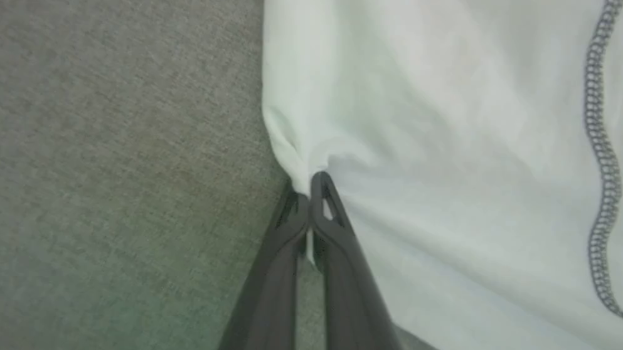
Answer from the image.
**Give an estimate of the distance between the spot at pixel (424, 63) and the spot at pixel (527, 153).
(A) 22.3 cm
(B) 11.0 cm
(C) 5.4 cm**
C

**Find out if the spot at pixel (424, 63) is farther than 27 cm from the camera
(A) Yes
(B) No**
B

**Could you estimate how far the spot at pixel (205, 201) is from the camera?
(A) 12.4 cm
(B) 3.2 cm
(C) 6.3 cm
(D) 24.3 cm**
A

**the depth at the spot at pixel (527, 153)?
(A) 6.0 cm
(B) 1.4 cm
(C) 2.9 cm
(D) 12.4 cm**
D

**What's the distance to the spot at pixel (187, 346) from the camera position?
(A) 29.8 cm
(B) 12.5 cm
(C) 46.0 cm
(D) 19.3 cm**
B

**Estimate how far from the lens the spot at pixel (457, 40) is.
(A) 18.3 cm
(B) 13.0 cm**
B

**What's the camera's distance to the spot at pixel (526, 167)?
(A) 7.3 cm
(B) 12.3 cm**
B

